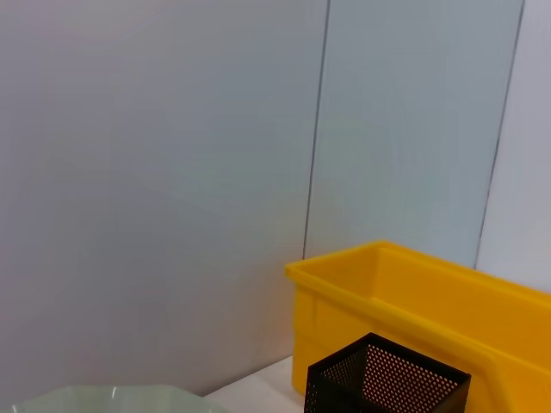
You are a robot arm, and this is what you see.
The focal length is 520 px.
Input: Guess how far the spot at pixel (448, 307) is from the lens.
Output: I'd say 500 mm.
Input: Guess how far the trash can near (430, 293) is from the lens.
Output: I'd say 511 mm.
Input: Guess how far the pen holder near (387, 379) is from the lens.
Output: I'd say 361 mm.
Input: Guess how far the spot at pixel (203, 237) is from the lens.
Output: I'd say 426 mm.
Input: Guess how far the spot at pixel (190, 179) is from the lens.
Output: I'd say 404 mm.
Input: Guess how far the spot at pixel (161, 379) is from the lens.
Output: I'd say 429 mm.
